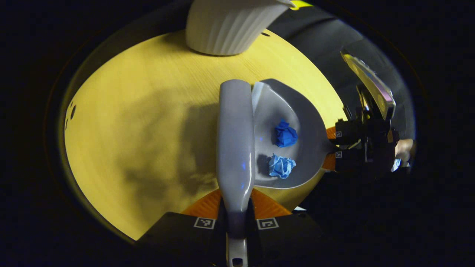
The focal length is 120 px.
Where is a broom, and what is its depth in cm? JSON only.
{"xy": [235, 141], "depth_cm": 10.1}
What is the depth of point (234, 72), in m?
0.217
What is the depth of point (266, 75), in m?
0.240
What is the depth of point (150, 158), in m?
0.159
